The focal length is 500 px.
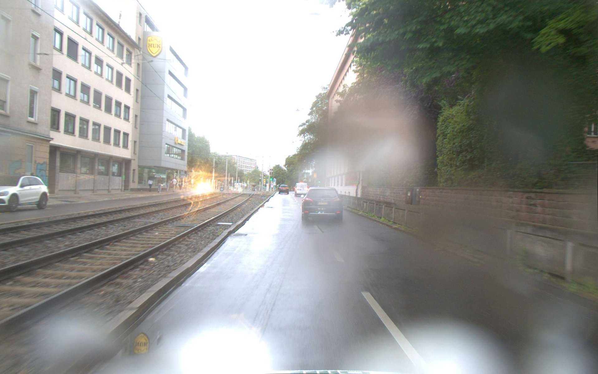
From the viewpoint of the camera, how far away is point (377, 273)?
9003mm

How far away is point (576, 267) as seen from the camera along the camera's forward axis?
303 inches

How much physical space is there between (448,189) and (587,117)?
7.98 meters

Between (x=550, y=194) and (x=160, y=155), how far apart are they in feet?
185

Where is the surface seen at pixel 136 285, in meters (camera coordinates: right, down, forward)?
(-2.37, 1.36, 7.14)

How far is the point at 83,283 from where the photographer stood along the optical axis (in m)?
6.93

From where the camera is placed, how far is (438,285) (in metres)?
7.97

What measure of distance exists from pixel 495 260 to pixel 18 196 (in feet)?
71.2

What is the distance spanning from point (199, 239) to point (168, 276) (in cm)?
558

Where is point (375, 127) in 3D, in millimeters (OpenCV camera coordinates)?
(4750, -3562, 33426)

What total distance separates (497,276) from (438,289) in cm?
200

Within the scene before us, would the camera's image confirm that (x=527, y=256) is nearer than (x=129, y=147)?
Yes

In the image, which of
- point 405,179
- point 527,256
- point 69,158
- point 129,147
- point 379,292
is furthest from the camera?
point 129,147

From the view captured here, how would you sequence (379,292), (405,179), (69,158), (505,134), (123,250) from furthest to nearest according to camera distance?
(69,158)
(405,179)
(505,134)
(123,250)
(379,292)

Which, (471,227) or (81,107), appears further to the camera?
(81,107)

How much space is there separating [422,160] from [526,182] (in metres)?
13.9

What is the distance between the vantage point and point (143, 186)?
213 feet

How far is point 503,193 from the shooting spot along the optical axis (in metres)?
14.9

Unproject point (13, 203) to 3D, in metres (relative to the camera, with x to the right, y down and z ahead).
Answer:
(-13.29, 0.87, 23.00)

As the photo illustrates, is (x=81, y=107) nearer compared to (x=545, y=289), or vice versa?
(x=545, y=289)

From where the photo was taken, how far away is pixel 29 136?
32193 millimetres

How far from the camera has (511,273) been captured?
9140 millimetres

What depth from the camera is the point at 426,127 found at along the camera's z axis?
2799 cm
